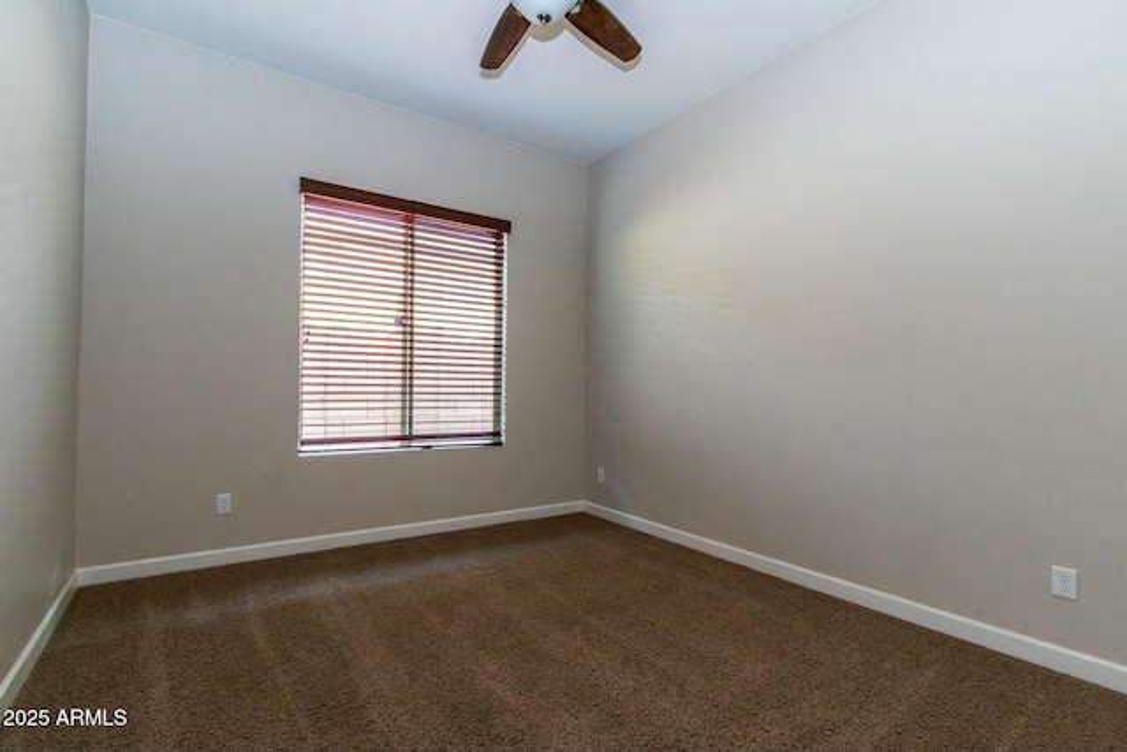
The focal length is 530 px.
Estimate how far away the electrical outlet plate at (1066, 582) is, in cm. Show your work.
Opposite edges: (1064, 566), (1064, 598)
True size ≈ 11.8 cm
Size in pixels = 598 − 566 = 32 px
Distance from the camera = focal length × true size / size in pixels = 530 × 11.8 / 32 = 195.4 cm
